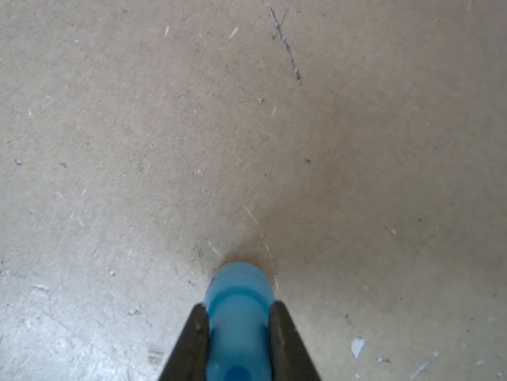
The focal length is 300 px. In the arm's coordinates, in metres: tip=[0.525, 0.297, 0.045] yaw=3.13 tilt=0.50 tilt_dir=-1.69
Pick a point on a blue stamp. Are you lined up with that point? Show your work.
Blue stamp: at (238, 341)
Spot straight below the gripper: (237, 320)
Gap right in the image ≈ -0.001 m
Gap up in the image ≈ 0.002 m
Image right, in the arm's axes = (cos(yaw), sin(yaw)) = (cos(3.13), sin(3.13)) = (-1.000, 0.012)
Image up, in the arm's axes = (-sin(yaw), cos(yaw)) = (-0.012, -1.000)
Move = gap right * image right + gap up * image up = -0.001 * (-1.000, 0.012) + 0.002 * (-0.012, -1.000) = (0.001, -0.002) m
Target = tip + move = (0.525, 0.297) + (0.001, -0.002) = (0.526, 0.295) m
Length of the move = sqrt(0.001^2 + (-0.002)^2) = 0.002 m
Lined up (within 0.02 m)? 0.002 < 0.02, so yes
